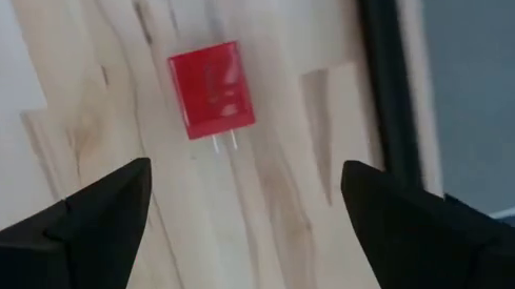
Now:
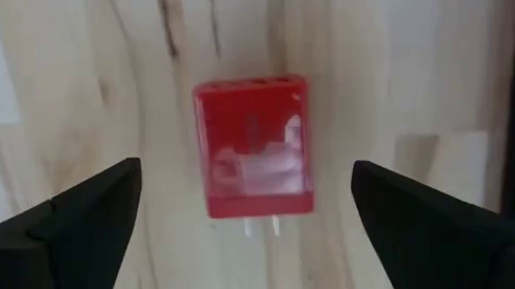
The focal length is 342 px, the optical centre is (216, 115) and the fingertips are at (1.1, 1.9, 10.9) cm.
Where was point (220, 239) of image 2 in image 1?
[199, 165]
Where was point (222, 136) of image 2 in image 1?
[189, 84]
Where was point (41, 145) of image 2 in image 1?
[64, 120]
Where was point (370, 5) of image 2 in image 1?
out of view
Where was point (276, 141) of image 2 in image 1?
[224, 81]
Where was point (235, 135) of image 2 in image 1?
[197, 81]
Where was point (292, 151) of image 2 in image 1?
[235, 86]
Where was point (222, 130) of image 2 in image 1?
[189, 80]
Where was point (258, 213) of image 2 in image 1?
[220, 130]
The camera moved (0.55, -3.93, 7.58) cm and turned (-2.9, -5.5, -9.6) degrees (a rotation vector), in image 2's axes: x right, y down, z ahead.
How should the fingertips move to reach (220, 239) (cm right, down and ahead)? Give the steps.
In image 1: (199, 165)
Lens distortion: small
Without the rotation = (199, 165) rotated by (2.9, 5.5, 9.6) degrees = (225, 147)
Disparity in y = 147 - 239 = -92 px
Pixels from centre = 147 - 115 = 32 px
Depth = (focal length * move down - pixels from centre * move ahead) / disparity = (342 * (-3.93) - 32 * 7.58) / (-92) = (-1344.06 - 242.56) / (-92) = -1586.62 / (-92) = 17.2 cm
Right of the camera = (x - centre x) * depth / focal length = (220 - 216) * 17.2 / 342 = 0.2 cm
Down from the camera = (y - centre y) * depth / focal length = (239 - 115) * 17.2 / 342 = 6.2 cm
Offset = (right, down, depth) - fingertips = (0.2, 6.2, 17.2) - (1.1, 1.9, 10.9) = (-0.9, 4.3, 6.3) cm
Between the fingers? no
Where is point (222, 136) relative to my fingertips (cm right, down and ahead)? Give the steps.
In image 1: (189, 84)
Lens distortion: small
Without the rotation = (189, 84) rotated by (2.9, 5.5, 9.6) degrees = (229, 65)
Disparity in y = 65 - 136 = -71 px
Pixels from centre = 65 - 115 = -50 px
Depth = (focal length * move down - pixels from centre * move ahead) / disparity = (342 * (-3.93) - (-50) * 7.58) / (-71) = (-1344.06 - (-379)) / (-71) = -965.06 / (-71) = 13.6 cm
Right of the camera = (x - centre x) * depth / focal length = (222 - 216) * 13.6 / 342 = 0.2 cm
Down from the camera = (y - centre y) * depth / focal length = (136 - 115) * 13.6 / 342 = 0.8 cm
Offset = (right, down, depth) - fingertips = (0.2, 0.8, 13.6) - (1.1, 1.9, 10.9) = (-0.9, -1.1, 2.7) cm
Between the fingers? no
